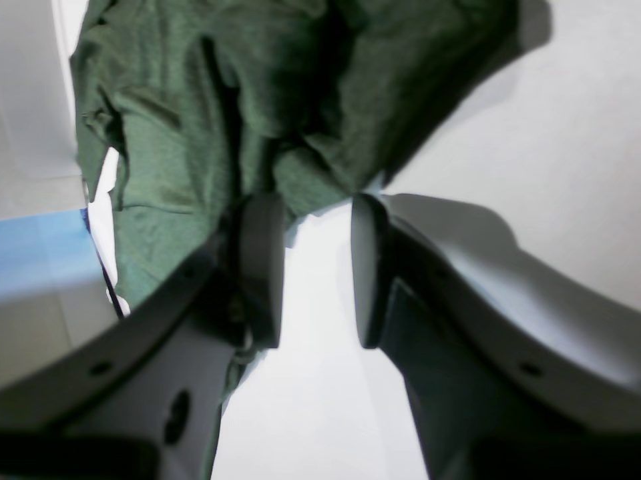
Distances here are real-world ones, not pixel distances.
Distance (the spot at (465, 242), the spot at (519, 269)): 0.6 inches
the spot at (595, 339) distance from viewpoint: 3.2 inches
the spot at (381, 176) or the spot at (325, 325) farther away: The spot at (325, 325)
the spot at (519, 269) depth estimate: 3.6 inches
